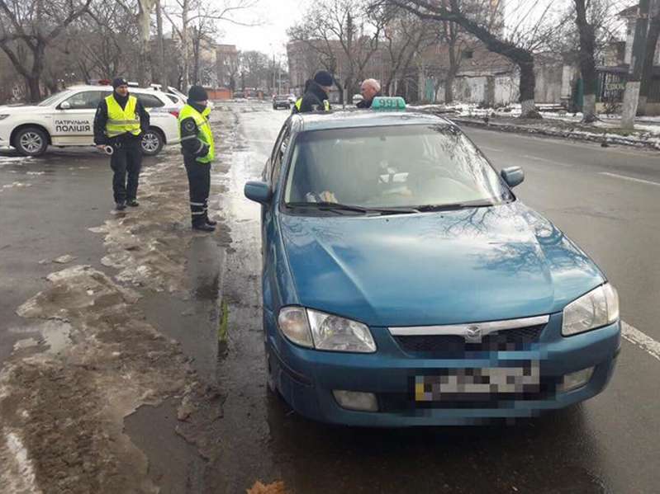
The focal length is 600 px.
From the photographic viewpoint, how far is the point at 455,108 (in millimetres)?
44257

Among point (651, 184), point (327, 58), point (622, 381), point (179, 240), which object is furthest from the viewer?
point (327, 58)

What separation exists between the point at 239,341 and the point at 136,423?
1.17 m

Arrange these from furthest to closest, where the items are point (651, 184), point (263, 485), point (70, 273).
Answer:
point (651, 184) → point (70, 273) → point (263, 485)

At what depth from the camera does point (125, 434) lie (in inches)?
122

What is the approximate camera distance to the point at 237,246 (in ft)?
22.5

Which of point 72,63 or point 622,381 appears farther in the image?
point 72,63

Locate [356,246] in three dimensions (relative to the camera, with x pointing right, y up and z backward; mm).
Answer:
(141, 4, -3221)

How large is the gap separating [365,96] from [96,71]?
60311 mm

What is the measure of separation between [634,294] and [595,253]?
1.31 meters

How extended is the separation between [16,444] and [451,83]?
50.7 meters

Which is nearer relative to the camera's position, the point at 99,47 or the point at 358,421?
the point at 358,421

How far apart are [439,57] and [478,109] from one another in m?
16.7

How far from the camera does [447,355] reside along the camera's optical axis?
2592 millimetres

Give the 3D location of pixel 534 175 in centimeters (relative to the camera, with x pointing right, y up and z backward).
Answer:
(403, 141, -1182)

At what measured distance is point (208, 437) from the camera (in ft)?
10.0

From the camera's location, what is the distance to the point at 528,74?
96.6 ft

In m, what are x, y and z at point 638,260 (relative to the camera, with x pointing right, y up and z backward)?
(3.06, -0.13, -5.96)

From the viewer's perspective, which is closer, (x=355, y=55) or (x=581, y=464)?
(x=581, y=464)

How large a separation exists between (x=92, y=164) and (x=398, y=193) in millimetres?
11489

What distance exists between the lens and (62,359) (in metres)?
3.92

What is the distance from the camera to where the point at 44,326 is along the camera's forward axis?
14.7 feet

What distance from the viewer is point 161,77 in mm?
31806
